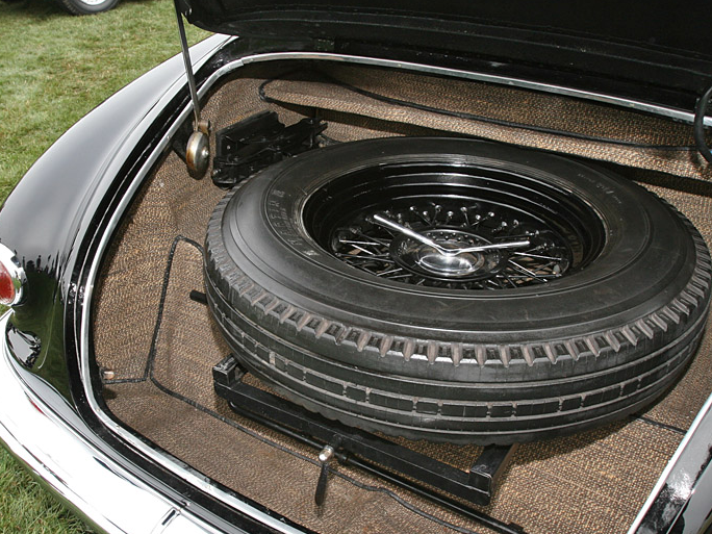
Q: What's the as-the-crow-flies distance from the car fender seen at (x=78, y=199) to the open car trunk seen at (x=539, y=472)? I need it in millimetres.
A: 824
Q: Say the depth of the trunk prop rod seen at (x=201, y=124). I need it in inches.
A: 64.4
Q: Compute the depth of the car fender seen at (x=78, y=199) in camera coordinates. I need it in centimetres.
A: 146.2
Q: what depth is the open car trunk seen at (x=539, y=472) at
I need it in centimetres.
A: 145.9
